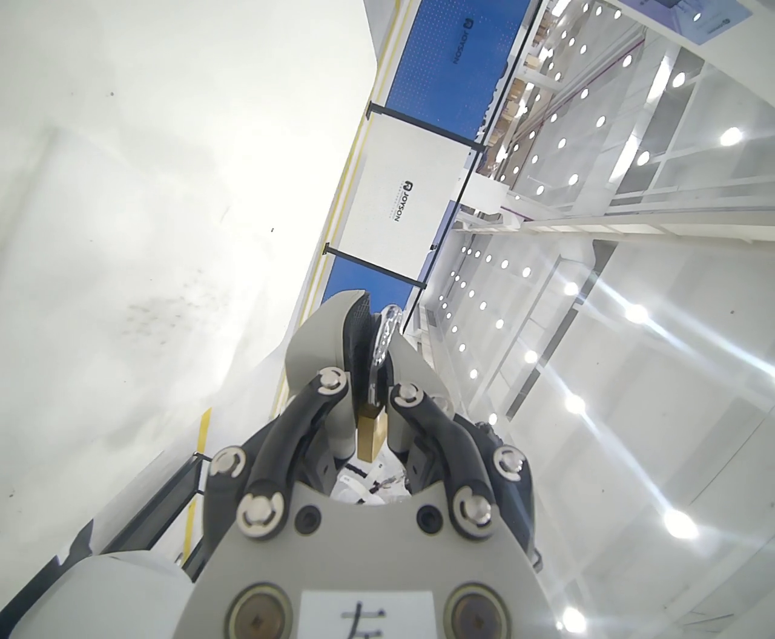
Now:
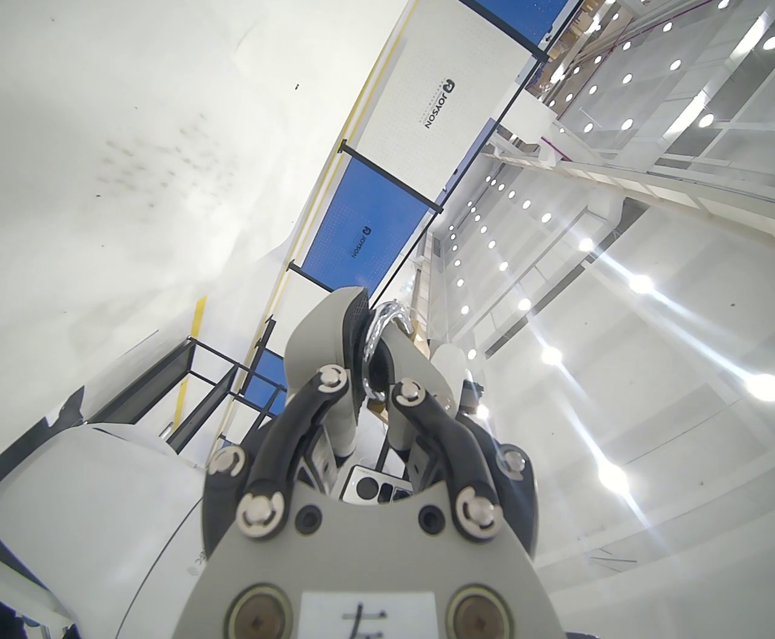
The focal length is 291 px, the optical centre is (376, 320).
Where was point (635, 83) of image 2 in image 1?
[570, 144]
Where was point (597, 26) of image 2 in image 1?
[524, 109]
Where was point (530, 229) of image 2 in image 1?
[515, 285]
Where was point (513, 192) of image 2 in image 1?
[489, 256]
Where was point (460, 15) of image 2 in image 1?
[405, 131]
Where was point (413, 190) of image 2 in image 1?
[395, 273]
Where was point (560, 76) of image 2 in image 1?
[504, 155]
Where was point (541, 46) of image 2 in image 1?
[478, 139]
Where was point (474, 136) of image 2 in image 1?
[440, 217]
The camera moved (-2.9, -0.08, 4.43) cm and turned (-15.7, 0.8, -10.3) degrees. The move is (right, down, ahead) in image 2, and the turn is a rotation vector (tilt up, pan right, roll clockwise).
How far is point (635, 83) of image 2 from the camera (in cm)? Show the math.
Match in image 1: (570, 144)
Lens distortion: too large to triangulate
Estimated depth ≈ 793.1 cm
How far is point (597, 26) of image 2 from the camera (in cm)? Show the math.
Match in image 1: (524, 109)
Lens distortion: too large to triangulate
Estimated depth ≈ 849.6 cm
